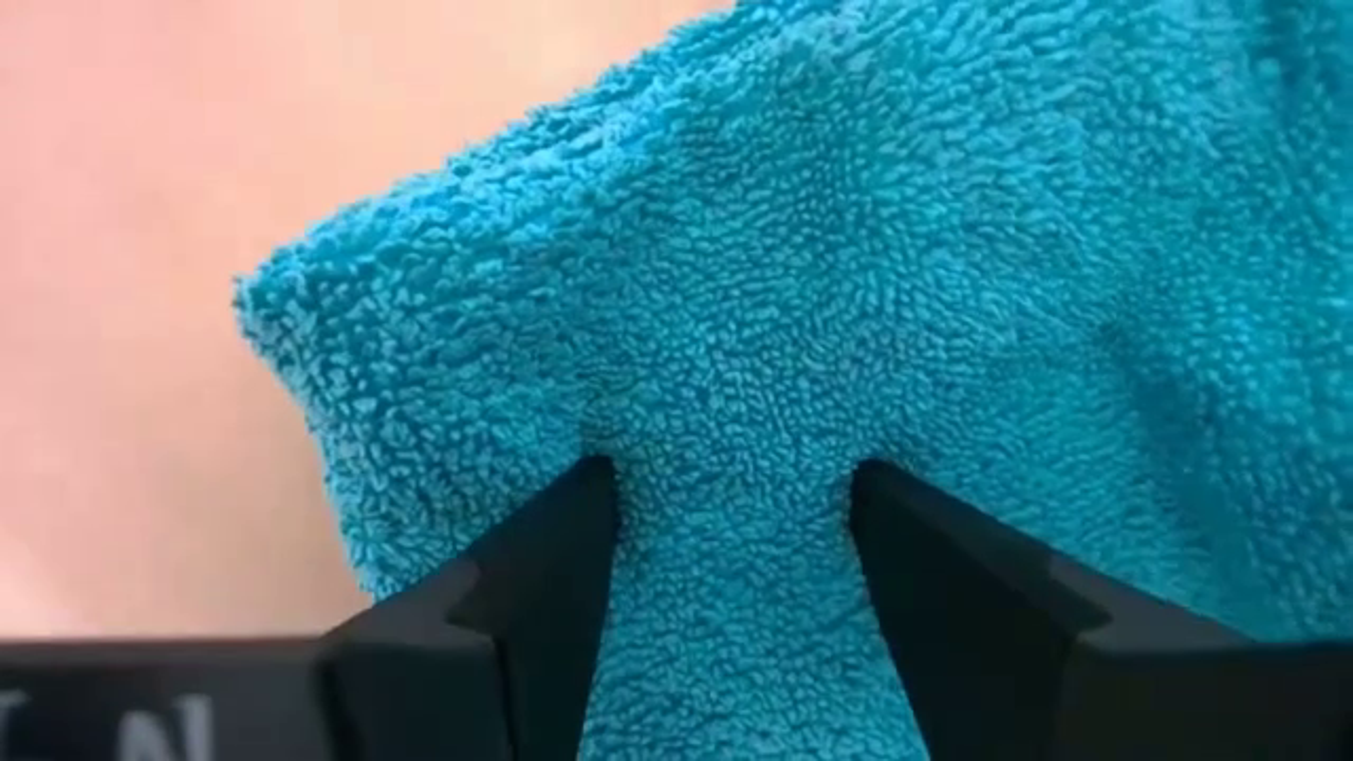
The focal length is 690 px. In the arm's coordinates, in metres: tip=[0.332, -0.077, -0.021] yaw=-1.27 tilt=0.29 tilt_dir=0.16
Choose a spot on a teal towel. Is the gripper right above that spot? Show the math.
Teal towel: at (933, 233)
Going straight down, the gripper lands at: (743, 500)
Error right in the picture ≈ 0.027 m
Error up in the picture ≈ 0.041 m
Picture right, in the arm's axes = (cos(yaw), sin(yaw)) = (cos(-1.27), sin(-1.27)) = (0.296, -0.955)
Picture up, in the arm's axes = (-sin(yaw), cos(yaw)) = (0.955, 0.296)
Move = error right × picture right + error up × picture up = 0.027 × (0.296, -0.955) + 0.041 × (0.955, 0.296) = (0.047, -0.014) m
Target = tip + move = (0.332, -0.077) + (0.047, -0.014) = (0.379, -0.091) m
Distance to move = √(0.047² + (-0.014)²) = 0.049 m
Lined up (within 0.02 m)? 0.049 ≥ 0.02, so no
